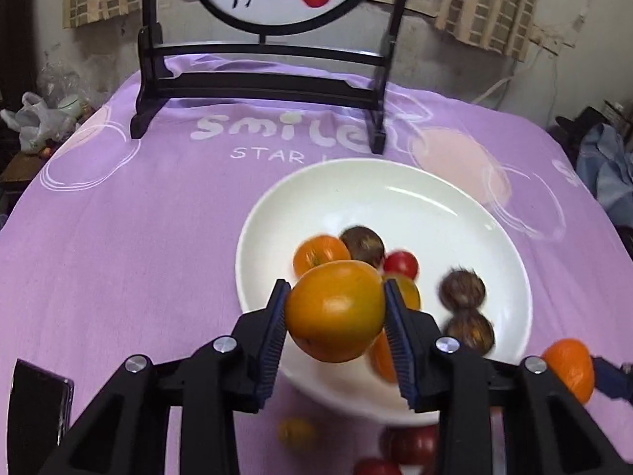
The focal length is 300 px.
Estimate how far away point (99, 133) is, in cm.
32.1
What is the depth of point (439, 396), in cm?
6.4
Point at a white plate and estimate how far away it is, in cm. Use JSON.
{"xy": [437, 205], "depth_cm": 31.5}
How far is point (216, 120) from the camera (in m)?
0.385
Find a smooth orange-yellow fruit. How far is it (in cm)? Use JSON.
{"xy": [335, 317], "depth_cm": 9.6}
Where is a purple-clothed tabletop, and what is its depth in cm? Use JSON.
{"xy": [119, 225], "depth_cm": 24.0}
